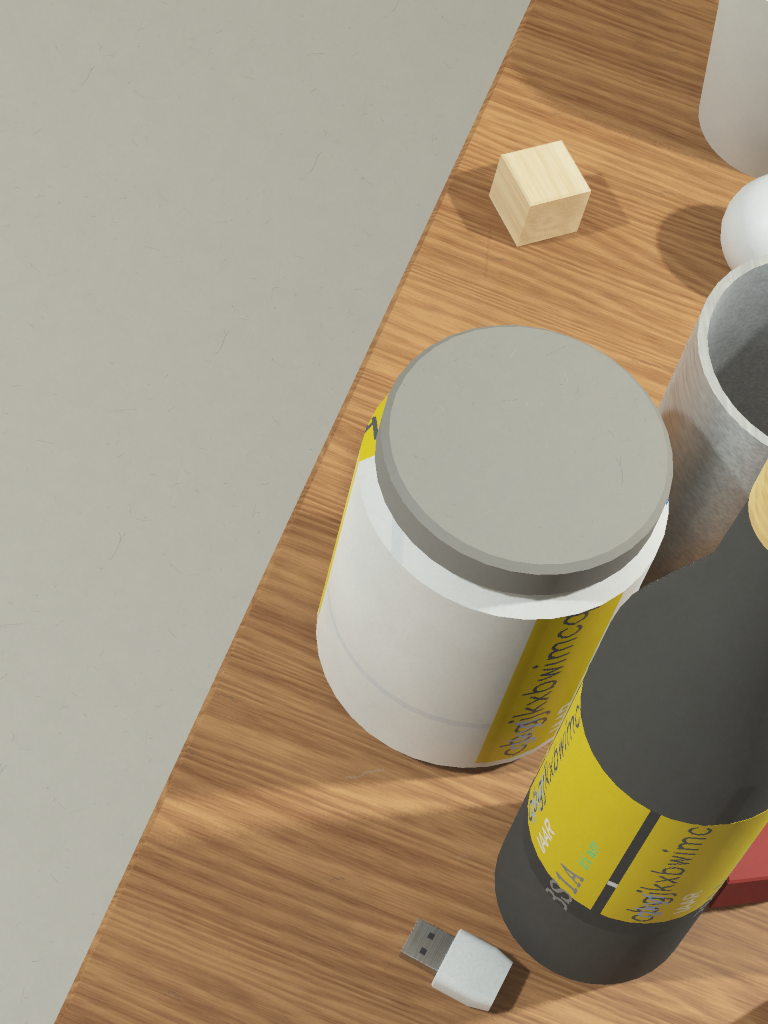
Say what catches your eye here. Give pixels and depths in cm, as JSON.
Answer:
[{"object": "jar", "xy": [490, 542], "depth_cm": 59.5}, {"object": "block", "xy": [539, 193], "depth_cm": 78.7}]

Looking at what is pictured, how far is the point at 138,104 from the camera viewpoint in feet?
5.361

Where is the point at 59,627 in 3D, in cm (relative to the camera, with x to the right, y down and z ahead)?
(-20.1, 7.1, 140.3)

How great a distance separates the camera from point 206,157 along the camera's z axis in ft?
5.308

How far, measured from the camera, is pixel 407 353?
2.534 ft

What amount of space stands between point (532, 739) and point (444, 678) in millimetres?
53

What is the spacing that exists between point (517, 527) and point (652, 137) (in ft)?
0.947

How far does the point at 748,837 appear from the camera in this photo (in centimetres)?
58.6

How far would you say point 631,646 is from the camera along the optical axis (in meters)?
0.549

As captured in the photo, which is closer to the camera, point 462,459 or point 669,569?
point 462,459

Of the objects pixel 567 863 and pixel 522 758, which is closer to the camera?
pixel 567 863

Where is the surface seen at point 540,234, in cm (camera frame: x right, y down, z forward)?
(5.5, -9.8, 80.3)

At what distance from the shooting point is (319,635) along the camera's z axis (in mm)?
696

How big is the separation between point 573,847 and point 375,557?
3.74 inches

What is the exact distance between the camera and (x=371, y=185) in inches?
64.07

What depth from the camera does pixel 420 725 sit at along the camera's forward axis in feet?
2.192

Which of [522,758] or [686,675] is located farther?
[522,758]

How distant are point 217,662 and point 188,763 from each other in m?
0.728
